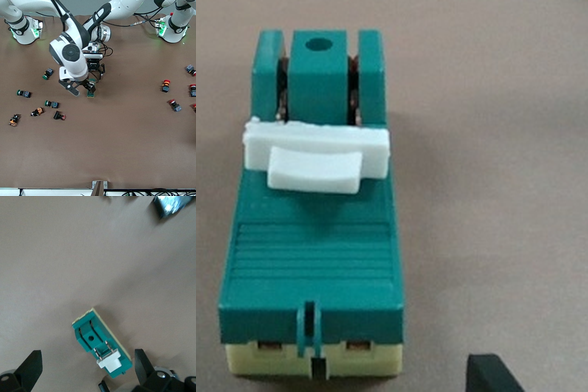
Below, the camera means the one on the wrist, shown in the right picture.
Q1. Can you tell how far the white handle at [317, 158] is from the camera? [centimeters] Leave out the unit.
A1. 15.3

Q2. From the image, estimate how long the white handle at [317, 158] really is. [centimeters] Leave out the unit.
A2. 3.7

